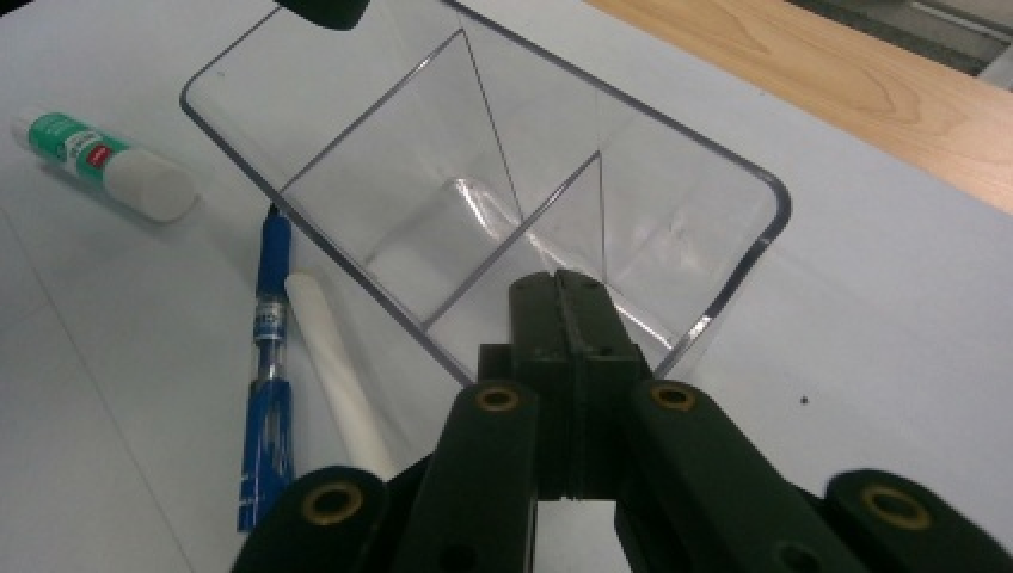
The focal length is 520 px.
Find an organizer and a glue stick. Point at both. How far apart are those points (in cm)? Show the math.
Organizer: pixel (469, 170), depth: about 23.2 cm
Glue stick: pixel (146, 182), depth: about 22.1 cm
Difference across the image: about 13.8 cm
Depth difference = 23.2 - 22.1 = 1.1 cm
Distance = sqrt(difference across the image^2 + depth difference^2) = sqrt(13.8^2 + 1.1^2) = 13.8 cm
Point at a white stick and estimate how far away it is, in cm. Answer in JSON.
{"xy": [314, 316], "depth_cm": 19.4}
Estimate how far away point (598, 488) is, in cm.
8.0
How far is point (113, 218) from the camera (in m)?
0.242
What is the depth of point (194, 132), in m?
0.266
